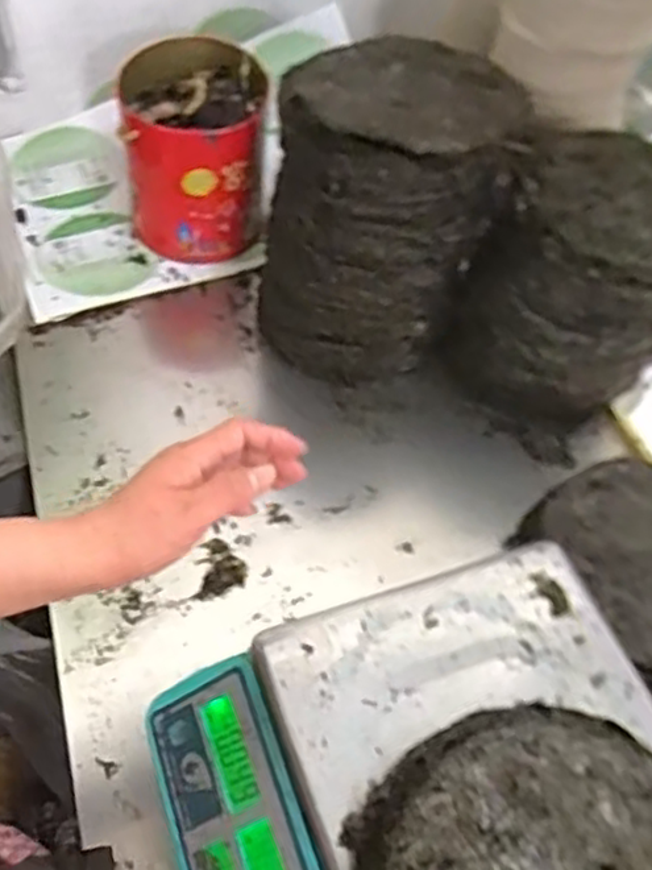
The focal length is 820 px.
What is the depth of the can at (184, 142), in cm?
90.0
